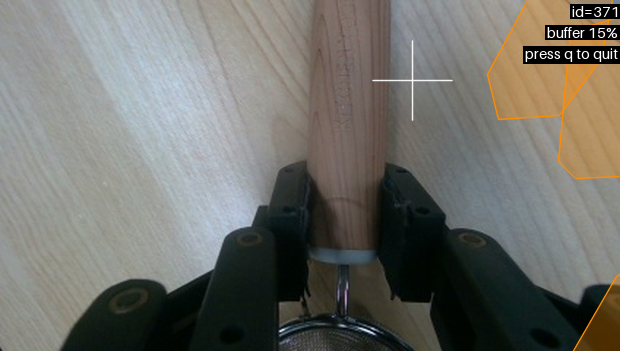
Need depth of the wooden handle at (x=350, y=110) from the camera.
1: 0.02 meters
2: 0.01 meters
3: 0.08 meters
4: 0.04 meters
3
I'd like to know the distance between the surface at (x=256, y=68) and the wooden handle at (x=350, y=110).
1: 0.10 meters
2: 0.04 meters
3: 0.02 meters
2
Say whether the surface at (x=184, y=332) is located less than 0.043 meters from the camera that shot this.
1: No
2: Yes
1
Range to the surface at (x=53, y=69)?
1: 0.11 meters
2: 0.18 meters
1
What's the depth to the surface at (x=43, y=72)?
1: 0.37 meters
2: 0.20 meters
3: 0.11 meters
3
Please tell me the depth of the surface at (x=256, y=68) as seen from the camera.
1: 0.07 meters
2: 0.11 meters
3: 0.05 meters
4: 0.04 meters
2
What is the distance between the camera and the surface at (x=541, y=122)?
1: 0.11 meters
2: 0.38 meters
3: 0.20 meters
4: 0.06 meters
1
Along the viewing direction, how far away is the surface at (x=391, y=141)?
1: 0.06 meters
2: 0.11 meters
2
